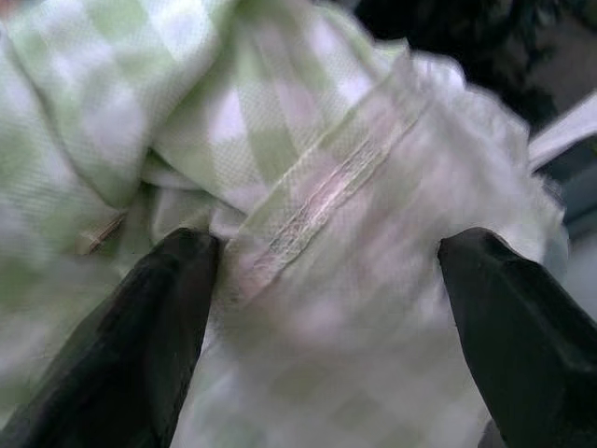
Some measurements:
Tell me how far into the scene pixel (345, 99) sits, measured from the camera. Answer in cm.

That's 10 centimeters.

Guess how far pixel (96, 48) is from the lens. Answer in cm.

Maybe 8 centimeters.

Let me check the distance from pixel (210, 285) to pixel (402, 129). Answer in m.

Just about 0.07 meters.

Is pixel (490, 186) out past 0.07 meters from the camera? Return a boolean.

True

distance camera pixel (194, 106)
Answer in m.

0.09 meters.

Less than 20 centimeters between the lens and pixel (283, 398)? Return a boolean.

True

